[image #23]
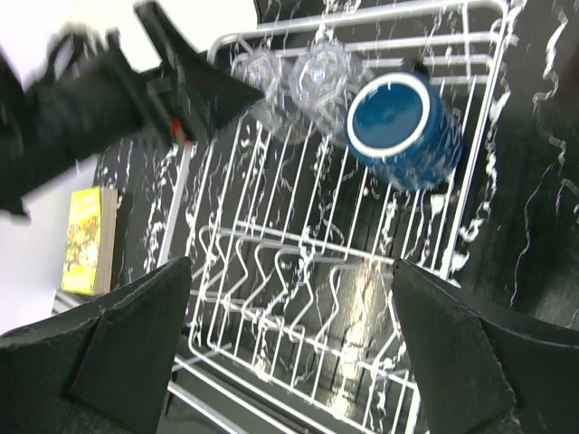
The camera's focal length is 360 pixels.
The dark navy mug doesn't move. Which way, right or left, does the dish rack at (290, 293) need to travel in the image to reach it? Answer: Right
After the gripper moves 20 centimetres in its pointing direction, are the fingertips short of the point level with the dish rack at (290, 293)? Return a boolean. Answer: False
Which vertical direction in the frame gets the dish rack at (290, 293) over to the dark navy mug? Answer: Up
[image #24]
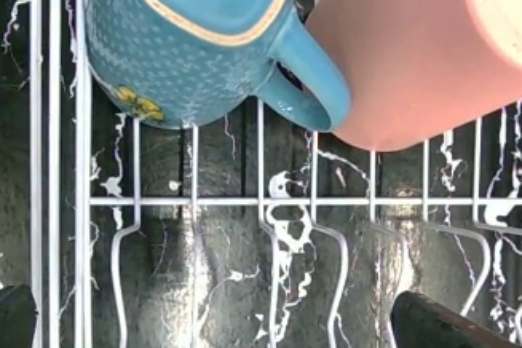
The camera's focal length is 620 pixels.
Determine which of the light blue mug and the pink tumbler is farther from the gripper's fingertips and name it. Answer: The pink tumbler
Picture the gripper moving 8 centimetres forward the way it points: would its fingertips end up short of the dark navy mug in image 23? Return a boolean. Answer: True
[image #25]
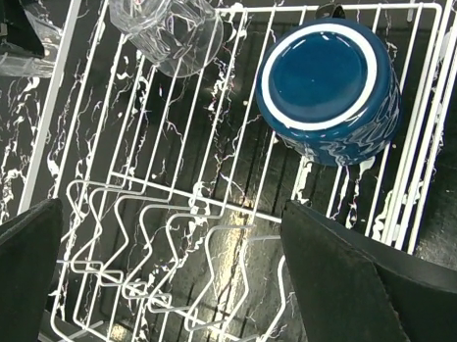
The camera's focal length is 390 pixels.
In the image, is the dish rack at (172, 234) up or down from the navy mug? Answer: Down
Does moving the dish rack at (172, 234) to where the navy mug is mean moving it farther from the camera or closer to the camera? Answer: Closer
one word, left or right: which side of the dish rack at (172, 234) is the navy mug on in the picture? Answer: Right
